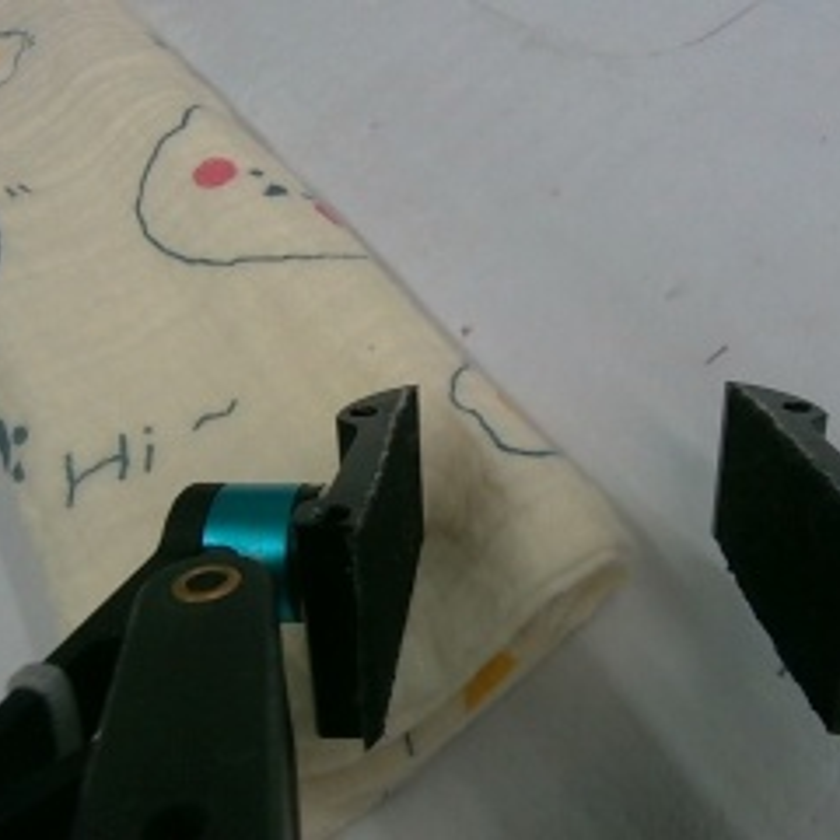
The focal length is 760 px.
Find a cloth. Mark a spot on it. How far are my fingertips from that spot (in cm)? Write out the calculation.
Where the fingertips would meet: at (552, 463), depth ≈ 11.2 cm
Cloth: at (176, 309), depth ≈ 12.9 cm
Ahead = object depth − fingertip depth = 12.9 − 11.2 = 1.7 cm
Right of the fingertips ≈ -6.3 cm
Down from the fingertips ≈ -2.5 cm
Distance = √(ahead² + right² + down²) = √(1.7² + (-6.3)² + (-2.5)²) = 7.0 cm
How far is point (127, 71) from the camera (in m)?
0.177
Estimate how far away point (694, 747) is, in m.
0.098
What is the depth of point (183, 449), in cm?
11.0
